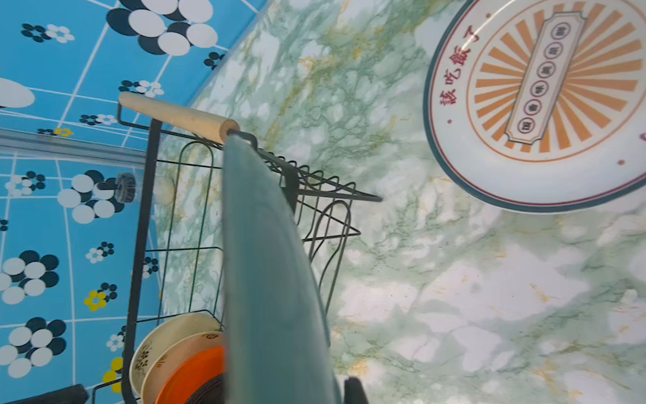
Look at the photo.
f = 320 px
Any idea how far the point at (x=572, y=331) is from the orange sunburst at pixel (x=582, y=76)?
175 millimetres
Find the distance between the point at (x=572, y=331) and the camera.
243 millimetres
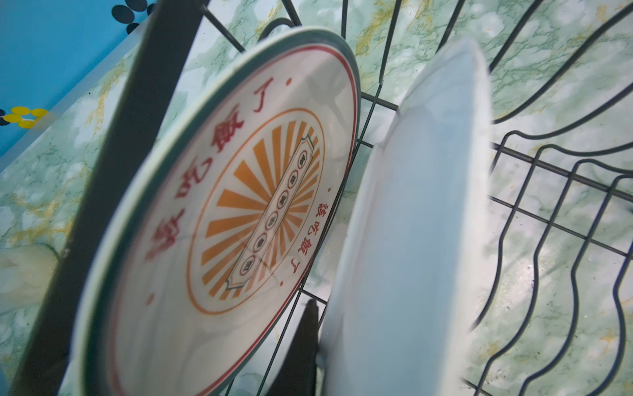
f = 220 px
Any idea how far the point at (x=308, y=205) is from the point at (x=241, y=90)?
94 millimetres
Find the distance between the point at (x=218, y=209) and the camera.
80 millimetres
